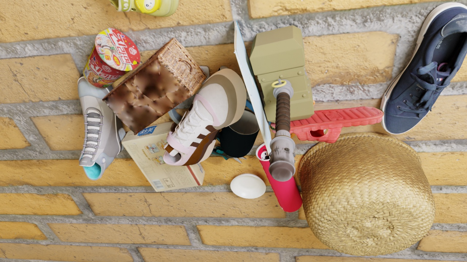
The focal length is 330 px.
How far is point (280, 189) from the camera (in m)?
0.884
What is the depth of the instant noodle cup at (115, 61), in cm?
74.1
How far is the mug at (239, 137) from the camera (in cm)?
82.2
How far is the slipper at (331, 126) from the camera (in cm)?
75.5
